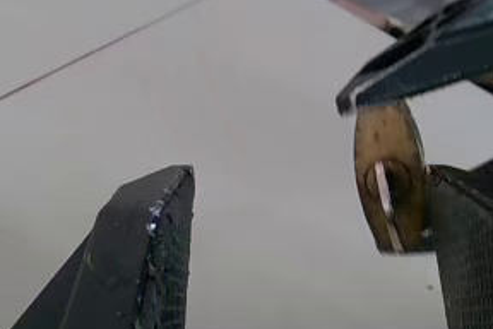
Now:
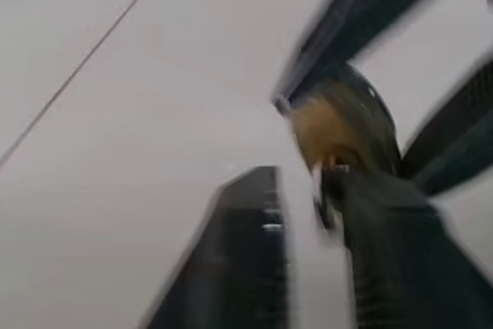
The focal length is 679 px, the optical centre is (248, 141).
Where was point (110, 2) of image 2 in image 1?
[101, 28]
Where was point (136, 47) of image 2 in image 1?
[112, 76]
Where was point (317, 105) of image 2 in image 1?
moved
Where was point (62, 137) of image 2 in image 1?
[13, 129]
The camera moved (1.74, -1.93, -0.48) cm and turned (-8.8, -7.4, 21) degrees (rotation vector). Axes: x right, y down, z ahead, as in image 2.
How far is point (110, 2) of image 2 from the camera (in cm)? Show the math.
Match in image 1: (101, 28)
Lens distortion: small
With the camera's turn undone = (101, 28) rotated by (8.8, 7.4, -21) degrees = (136, -31)
Disparity in y = -31 − 2 = -33 px
Pixels from centre = -31 − 141 = -172 px
Depth = (focal length × move down − pixels from centre × move ahead) / disparity = (679 × (-1.93) − (-172) × (-0.48)) / (-33) = (-1310.47 − 82.56) / (-33) = -1393.03 / (-33) = 42.2 cm
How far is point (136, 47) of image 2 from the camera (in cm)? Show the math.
Match in image 1: (112, 76)
Lens distortion: small
With the camera's turn undone = (112, 76) rotated by (8.8, 7.4, -21) degrees = (165, 11)
Disparity in y = 11 − 47 = -36 px
Pixels from centre = 11 − 141 = -130 px
Depth = (focal length × move down − pixels from centre × move ahead) / disparity = (679 × (-1.93) − (-130) × (-0.48)) / (-36) = (-1310.47 − 62.4) / (-36) = -1372.87 / (-36) = 38.1 cm
